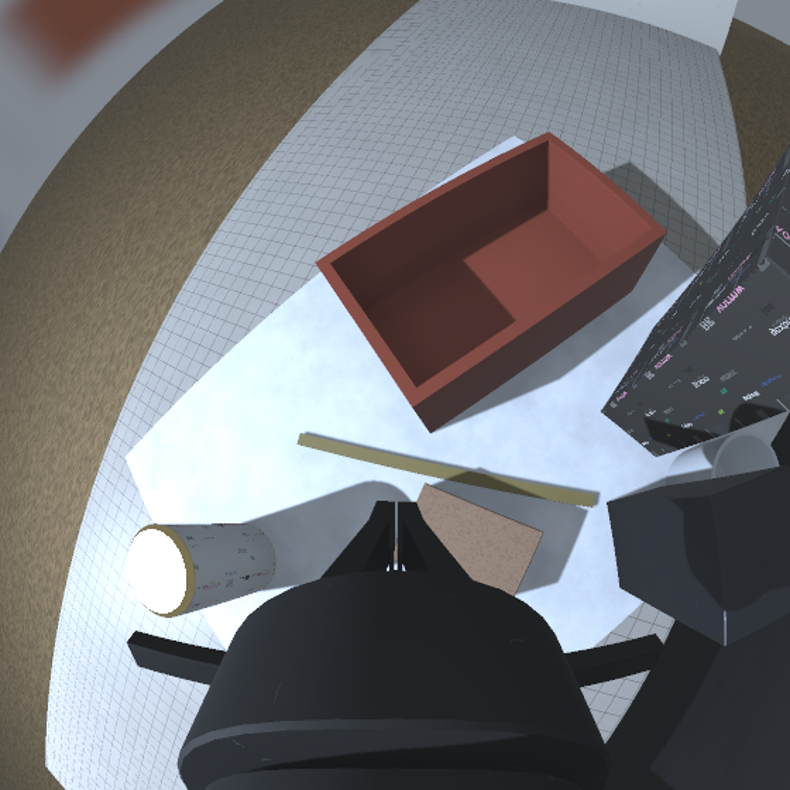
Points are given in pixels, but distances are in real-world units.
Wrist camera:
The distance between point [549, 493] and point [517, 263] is 20.5 cm.
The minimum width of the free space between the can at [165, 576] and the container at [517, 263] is 17.0 cm.
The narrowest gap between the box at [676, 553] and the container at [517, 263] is 13.0 cm.
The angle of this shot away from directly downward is 19 degrees.
